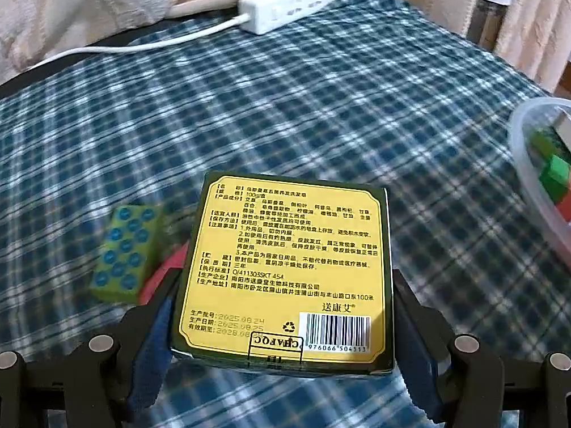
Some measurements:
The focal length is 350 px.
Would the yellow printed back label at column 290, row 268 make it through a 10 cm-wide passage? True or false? True.
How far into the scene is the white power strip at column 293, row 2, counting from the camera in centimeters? 39.7
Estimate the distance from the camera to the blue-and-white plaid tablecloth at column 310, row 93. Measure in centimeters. 30.6
